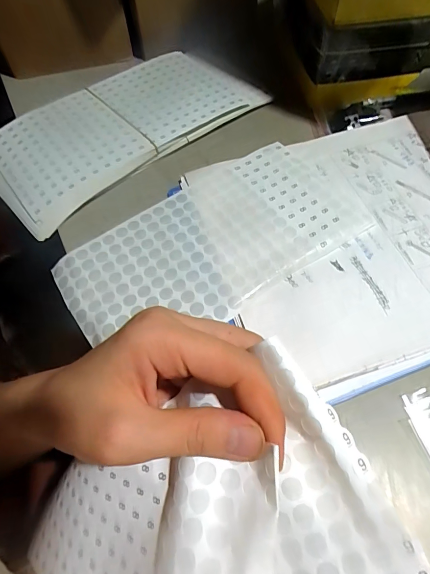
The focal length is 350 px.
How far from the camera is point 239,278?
0.820 feet

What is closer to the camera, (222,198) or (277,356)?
(277,356)

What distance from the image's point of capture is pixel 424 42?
0.309 metres

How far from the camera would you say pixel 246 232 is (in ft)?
0.896

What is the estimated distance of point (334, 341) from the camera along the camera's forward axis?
23.2cm

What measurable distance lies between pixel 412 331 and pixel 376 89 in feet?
0.822

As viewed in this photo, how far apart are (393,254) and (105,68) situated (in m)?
0.410

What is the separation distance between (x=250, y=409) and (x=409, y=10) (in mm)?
336

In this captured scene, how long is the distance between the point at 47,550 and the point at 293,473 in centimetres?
17.9

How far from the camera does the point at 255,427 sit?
162 mm

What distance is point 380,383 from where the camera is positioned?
221 mm

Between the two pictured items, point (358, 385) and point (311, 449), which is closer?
point (311, 449)

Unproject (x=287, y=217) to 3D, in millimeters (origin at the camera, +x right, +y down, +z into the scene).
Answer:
(57, -54, 276)

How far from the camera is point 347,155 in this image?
312 mm

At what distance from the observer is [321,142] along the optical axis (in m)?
0.323

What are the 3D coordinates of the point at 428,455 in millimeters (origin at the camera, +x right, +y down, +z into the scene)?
(123, 97, 203)

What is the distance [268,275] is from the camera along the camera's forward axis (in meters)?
0.252

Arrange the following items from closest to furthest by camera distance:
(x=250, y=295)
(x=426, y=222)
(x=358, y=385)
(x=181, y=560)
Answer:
(x=181, y=560)
(x=358, y=385)
(x=250, y=295)
(x=426, y=222)

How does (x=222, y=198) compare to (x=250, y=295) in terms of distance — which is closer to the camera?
(x=250, y=295)

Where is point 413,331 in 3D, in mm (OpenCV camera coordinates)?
(130, 29, 230)

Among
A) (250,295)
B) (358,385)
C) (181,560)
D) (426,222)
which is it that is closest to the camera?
(181,560)

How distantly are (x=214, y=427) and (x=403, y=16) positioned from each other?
13.70 inches

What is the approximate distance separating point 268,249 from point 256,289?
3.4cm
